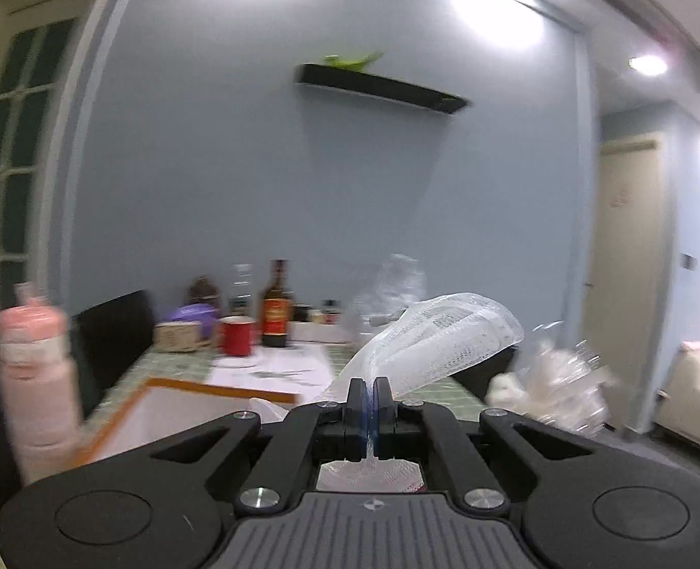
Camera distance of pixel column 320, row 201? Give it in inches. 46.9 inches or so.
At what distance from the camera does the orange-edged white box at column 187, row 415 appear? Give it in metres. Its depth is about 0.425 metres.
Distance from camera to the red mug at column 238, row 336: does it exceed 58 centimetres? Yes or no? Yes
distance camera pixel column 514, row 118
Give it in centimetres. About 131.0 centimetres.
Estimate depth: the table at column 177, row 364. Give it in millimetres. About 813 millimetres from the camera.
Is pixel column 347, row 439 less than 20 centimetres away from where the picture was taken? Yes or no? Yes
